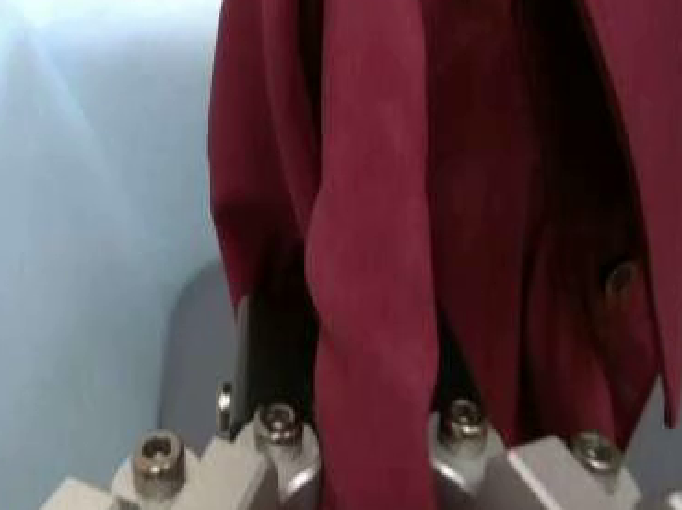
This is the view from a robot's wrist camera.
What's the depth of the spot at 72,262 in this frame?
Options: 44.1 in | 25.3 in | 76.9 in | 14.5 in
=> 25.3 in
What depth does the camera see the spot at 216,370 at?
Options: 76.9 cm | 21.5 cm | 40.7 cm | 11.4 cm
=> 76.9 cm
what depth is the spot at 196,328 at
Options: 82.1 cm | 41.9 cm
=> 82.1 cm
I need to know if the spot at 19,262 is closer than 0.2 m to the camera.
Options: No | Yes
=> No
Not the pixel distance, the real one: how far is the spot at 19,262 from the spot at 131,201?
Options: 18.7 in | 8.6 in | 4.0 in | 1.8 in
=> 8.6 in
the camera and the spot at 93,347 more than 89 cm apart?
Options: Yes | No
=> No
